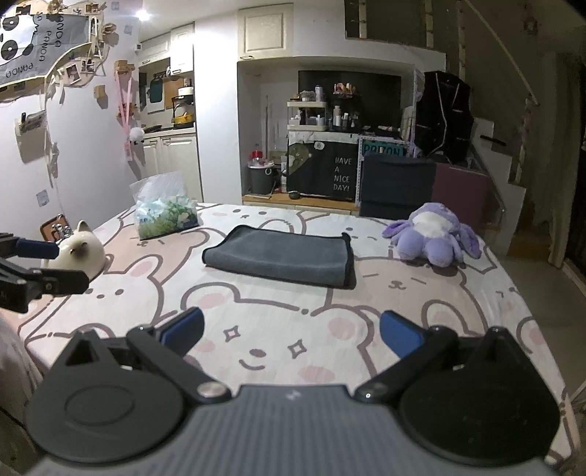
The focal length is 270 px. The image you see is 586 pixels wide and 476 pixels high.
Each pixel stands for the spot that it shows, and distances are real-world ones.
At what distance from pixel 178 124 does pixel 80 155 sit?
1687 mm

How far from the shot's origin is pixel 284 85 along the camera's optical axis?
7.569 feet

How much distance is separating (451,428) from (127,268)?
0.65 meters

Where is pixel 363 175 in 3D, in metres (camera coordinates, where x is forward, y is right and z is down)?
(1.295, 0.354, -0.362)

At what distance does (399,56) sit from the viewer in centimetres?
155.5

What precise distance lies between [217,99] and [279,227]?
1941mm

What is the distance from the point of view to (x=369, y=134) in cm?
207.7

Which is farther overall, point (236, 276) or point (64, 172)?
point (64, 172)

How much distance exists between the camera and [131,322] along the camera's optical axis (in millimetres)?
401

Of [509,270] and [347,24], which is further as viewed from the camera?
[509,270]

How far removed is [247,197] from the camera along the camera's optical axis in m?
2.50

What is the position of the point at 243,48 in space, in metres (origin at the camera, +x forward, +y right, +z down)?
(1.783, -0.405, -1.650)

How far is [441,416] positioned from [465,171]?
6.873 feet

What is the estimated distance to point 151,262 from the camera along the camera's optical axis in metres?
0.57

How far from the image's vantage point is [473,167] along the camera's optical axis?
1798mm

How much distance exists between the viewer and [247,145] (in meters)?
2.38

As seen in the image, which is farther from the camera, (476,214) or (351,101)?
(351,101)

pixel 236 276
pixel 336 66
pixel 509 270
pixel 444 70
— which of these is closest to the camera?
pixel 236 276

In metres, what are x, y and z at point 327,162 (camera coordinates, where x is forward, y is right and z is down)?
(2.227, 0.296, -0.736)

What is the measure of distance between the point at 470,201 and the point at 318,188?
1.30m

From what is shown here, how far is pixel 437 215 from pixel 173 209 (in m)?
0.68

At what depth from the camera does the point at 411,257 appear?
54.8 cm

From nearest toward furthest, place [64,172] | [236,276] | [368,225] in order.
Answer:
[236,276] → [368,225] → [64,172]
